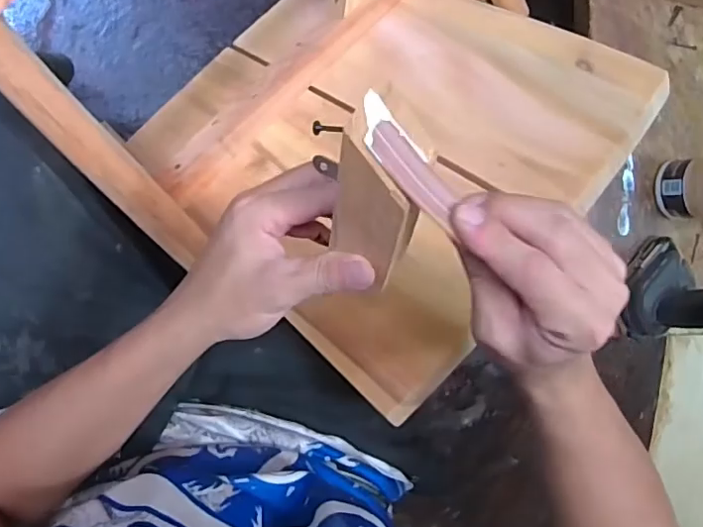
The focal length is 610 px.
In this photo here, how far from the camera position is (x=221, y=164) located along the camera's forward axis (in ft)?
2.116

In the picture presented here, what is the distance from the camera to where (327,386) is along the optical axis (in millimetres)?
546

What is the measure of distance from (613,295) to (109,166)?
0.367 metres

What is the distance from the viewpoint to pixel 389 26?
26.79 inches

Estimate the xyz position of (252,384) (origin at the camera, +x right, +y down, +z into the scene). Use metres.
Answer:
(-0.083, 0.106, 0.516)

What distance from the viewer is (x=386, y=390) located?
0.460m

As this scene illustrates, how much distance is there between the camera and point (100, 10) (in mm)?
973

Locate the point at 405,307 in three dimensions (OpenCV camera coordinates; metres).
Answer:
(0.044, 0.036, 0.496)

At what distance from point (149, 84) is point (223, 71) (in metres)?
0.330

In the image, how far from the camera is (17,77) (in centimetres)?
37.5

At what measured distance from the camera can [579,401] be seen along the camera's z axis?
0.342 metres

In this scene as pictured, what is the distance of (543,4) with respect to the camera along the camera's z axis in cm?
117.7

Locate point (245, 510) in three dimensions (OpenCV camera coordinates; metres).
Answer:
(-0.064, 0.165, 0.374)

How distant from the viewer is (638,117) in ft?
1.605

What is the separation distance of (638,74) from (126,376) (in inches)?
19.65
